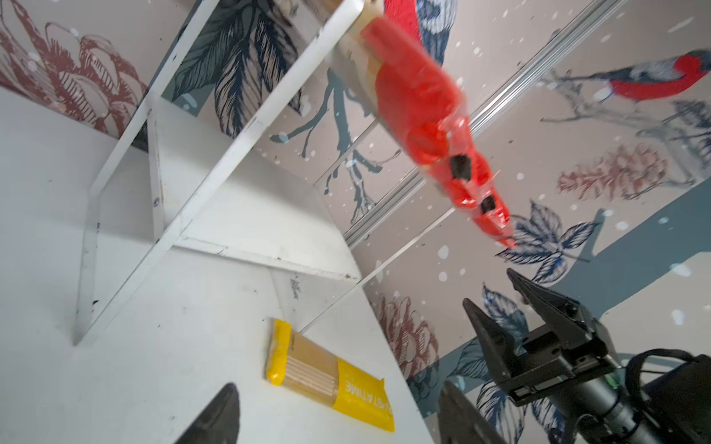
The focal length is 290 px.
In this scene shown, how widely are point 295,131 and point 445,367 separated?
636mm

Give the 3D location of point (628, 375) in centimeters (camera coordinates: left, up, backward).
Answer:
(-25.9, -13.8, -29.1)

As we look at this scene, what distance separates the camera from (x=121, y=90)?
0.449 meters

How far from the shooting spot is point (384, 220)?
938 millimetres

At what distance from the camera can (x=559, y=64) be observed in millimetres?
761

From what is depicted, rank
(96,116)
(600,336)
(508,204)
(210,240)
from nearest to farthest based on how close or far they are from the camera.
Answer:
(210,240) < (600,336) < (96,116) < (508,204)

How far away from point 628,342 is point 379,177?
615 mm

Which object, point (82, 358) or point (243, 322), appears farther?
point (243, 322)

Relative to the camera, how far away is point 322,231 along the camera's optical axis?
433 millimetres

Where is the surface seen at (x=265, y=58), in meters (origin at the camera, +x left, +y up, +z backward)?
(0.165, 0.278, -0.523)

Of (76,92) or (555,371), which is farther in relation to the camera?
(76,92)

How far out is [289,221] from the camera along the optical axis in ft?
1.218

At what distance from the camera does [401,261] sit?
858 millimetres

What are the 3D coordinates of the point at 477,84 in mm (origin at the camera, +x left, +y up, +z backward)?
(-307, 328, -768)

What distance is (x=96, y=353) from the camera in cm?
26.1

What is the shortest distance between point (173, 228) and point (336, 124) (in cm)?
53.3

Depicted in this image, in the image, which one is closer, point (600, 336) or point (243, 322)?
point (600, 336)

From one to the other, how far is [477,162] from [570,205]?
0.621 m

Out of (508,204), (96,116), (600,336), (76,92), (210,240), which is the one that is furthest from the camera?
(508,204)

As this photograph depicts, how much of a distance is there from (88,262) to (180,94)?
317mm

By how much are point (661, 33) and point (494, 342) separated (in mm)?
768

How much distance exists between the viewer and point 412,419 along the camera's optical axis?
608mm

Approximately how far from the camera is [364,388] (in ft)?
1.639
